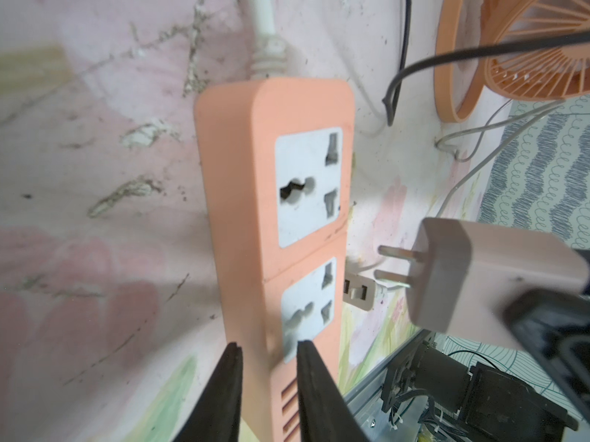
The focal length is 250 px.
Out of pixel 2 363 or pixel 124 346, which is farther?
pixel 124 346

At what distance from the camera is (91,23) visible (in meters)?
0.06

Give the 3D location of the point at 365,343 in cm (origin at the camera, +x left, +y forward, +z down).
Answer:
(-6.9, 26.0, 11.4)

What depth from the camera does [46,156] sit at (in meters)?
0.06

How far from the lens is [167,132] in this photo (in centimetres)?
7.5

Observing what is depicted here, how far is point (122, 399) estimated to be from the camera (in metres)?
0.09

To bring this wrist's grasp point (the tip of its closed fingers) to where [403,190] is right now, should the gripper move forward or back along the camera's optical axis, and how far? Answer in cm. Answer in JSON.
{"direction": "forward", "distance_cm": 13.6}

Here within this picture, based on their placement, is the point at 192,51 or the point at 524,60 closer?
the point at 192,51

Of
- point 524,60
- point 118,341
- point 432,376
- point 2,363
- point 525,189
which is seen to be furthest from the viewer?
point 525,189

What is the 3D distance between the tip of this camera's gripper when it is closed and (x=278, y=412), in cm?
2.9

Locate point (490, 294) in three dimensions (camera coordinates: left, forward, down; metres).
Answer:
(-0.069, 0.097, 0.024)

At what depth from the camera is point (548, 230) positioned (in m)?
0.56

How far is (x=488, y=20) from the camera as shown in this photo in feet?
0.70

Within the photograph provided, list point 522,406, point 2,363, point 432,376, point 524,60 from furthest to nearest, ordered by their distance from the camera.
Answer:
point 432,376 → point 522,406 → point 524,60 → point 2,363

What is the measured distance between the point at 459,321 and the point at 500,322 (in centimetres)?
1.3

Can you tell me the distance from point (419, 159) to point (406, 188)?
0.03 meters

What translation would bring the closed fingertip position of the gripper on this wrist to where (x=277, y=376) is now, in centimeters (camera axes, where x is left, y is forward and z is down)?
(-0.3, 0.3, 0.9)

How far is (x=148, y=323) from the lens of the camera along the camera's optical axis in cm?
8.5

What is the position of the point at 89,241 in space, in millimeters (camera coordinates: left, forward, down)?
(60, 66, 5)

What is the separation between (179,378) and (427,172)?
0.877ft

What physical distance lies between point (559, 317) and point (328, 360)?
3.38 inches

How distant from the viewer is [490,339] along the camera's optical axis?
0.10 meters

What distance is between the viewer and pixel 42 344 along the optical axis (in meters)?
0.06

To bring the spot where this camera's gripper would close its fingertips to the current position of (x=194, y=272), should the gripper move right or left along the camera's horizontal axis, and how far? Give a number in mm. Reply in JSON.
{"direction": "left", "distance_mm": 30}

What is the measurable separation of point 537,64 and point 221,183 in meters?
0.29

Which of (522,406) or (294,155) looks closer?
(294,155)

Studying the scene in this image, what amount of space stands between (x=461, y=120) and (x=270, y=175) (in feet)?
0.88
